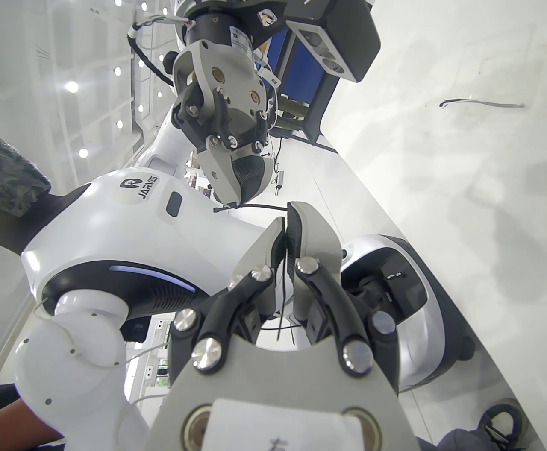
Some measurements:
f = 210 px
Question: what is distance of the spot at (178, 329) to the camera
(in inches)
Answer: 2.6 in.

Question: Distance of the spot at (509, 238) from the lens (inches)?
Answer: 9.1 in.

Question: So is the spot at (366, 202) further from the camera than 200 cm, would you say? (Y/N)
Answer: N.

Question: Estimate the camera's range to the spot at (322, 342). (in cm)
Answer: 6.3 cm.

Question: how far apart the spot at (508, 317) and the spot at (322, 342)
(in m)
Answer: 0.296 m.

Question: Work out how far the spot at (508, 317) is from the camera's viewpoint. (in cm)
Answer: 21.7 cm.

